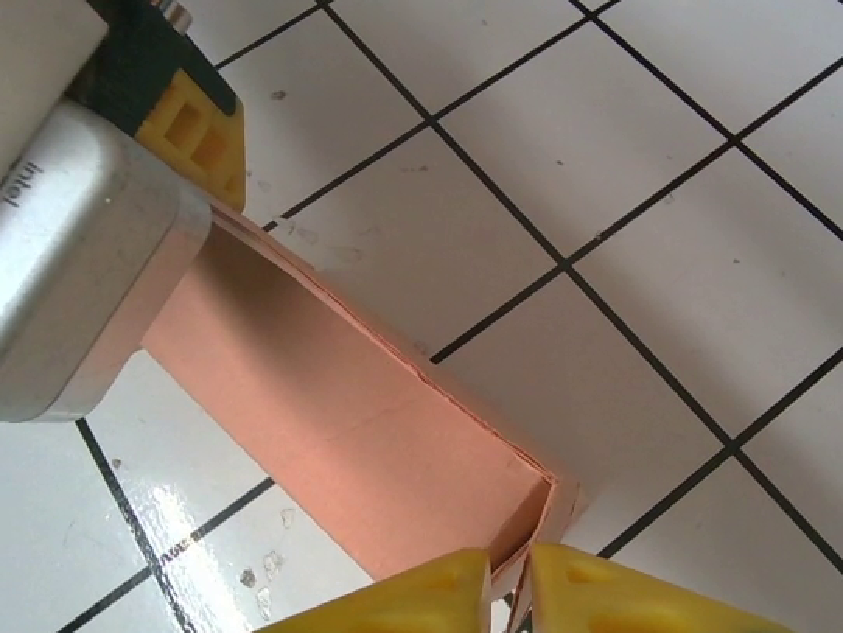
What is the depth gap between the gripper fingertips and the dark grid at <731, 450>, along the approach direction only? ~12.4 centimetres
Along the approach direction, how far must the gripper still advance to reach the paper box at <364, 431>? ~4.9 centimetres
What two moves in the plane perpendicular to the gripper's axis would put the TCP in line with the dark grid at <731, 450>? Right: 8.7 centimetres, then down: 6.5 centimetres
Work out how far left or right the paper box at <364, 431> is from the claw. Left: 3.2 centimetres
